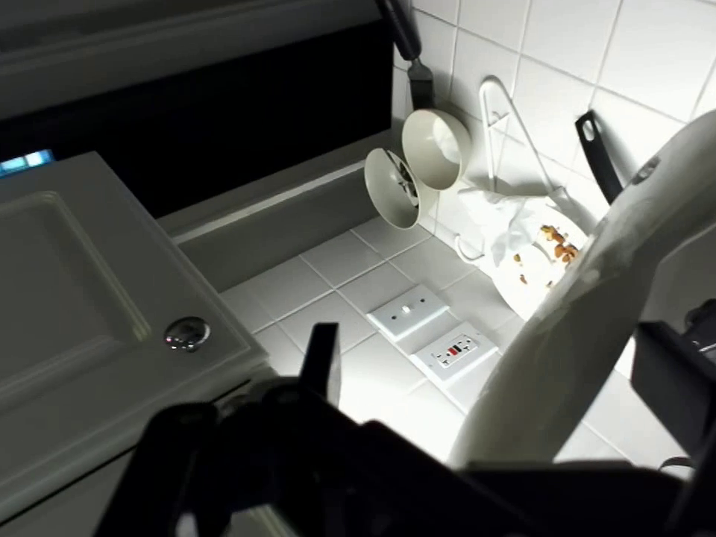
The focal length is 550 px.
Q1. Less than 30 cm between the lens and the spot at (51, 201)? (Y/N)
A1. N

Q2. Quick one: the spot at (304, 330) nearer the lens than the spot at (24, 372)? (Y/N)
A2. N

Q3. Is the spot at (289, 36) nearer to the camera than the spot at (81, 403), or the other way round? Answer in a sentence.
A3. The spot at (81, 403) is the nearer one.

